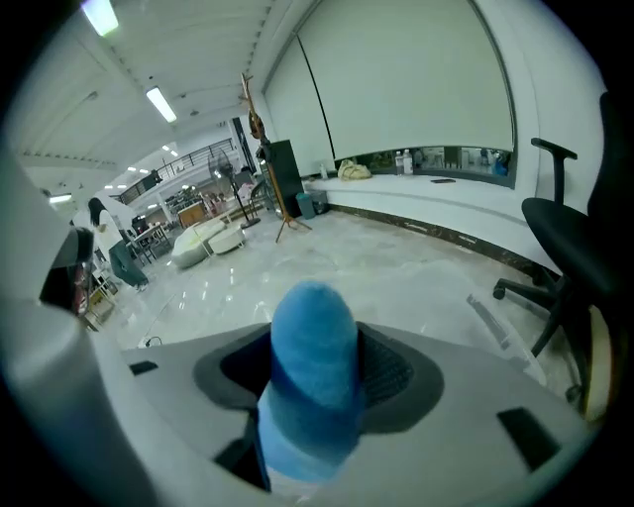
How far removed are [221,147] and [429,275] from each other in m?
8.613

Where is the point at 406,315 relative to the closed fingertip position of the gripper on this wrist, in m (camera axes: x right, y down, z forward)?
(0.385, 0.207, 0.436)

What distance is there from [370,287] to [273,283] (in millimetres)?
600

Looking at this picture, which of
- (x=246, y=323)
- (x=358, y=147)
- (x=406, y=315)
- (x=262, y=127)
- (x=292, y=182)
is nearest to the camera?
(x=406, y=315)

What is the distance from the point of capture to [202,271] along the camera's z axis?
1.393m

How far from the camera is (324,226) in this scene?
5.076 feet

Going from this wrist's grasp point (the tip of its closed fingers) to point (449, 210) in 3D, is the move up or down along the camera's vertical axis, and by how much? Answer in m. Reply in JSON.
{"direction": "up", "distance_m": 0.315}

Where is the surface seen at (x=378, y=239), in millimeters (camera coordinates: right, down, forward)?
(476, -104, 1078)

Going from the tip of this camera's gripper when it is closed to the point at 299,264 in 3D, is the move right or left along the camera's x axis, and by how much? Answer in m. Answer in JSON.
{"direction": "left", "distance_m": 0.108}

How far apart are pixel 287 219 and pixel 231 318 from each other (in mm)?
1069

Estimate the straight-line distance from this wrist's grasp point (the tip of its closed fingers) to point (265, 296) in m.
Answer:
0.840

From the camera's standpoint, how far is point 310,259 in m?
1.078

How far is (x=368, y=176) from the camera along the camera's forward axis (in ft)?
4.231

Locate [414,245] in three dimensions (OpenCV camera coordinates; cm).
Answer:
(66.5, -5.3, 90.2)

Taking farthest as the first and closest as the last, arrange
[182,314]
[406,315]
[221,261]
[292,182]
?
[292,182] > [221,261] > [182,314] > [406,315]

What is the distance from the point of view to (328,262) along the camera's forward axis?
999mm

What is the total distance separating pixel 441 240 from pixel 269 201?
109.05 inches

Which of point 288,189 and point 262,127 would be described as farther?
point 288,189

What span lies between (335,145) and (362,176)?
0.623 metres

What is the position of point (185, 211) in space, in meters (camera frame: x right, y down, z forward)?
(-3.055, -0.979, 2.809)

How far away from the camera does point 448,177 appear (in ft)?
2.586

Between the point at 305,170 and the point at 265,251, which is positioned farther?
the point at 305,170

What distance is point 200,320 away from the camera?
31.04 inches

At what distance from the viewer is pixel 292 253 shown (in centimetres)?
122.2

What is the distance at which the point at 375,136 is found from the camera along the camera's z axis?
3.471 feet

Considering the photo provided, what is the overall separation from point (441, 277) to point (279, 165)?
1890mm

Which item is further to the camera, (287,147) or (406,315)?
(287,147)
